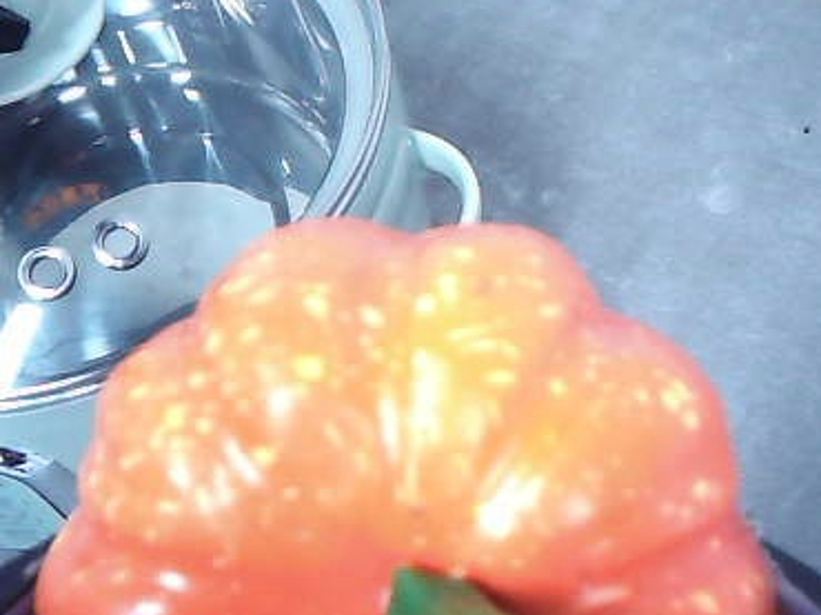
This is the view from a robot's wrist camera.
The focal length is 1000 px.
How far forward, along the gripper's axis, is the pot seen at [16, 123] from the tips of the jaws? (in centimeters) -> About 33.1cm, forward only.
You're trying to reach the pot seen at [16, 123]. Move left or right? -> left
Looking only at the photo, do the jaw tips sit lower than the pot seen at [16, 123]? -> Yes.
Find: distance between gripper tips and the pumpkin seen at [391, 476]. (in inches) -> approx 1.9in
